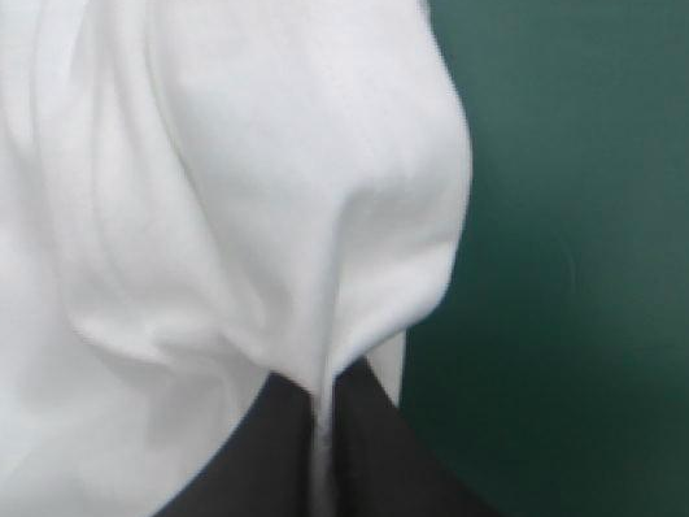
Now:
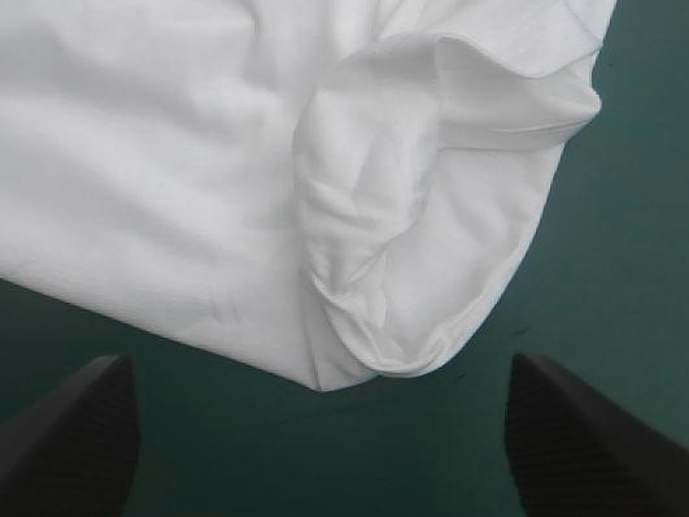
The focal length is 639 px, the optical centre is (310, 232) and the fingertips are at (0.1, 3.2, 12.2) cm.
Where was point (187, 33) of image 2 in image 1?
out of view
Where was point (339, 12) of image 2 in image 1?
[7, 95]
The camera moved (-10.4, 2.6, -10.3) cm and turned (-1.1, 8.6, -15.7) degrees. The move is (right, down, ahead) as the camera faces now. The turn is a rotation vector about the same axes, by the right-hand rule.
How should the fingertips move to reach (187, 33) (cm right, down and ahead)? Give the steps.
Match in image 1: out of view, so can't triangulate
Estimated depth ~ 28.1 cm
Right of the camera = (x - centre x) * depth / focal length = (187 - 310) * 28.1 / 639 = -5.4 cm
Down from the camera = (y - centre y) * depth / focal length = (33 - 232) * 28.1 / 639 = -8.8 cm
Offset = (right, down, depth) - fingertips = (-5.4, -8.8, 28.1) - (0.1, 3.2, 12.2) = (-5.5, -12.0, 15.9) cm
Would closing now pinch that exact spot? no
